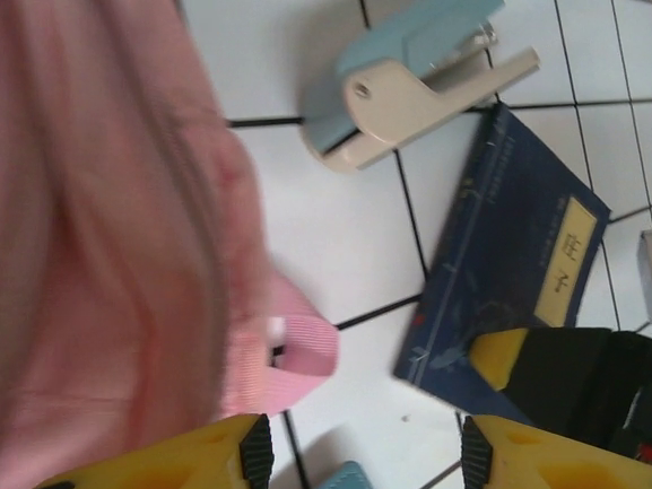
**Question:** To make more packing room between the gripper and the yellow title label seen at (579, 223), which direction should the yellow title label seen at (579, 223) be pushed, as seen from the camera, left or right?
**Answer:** right

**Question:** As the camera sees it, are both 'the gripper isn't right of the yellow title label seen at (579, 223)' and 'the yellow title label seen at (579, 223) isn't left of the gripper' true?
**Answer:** yes

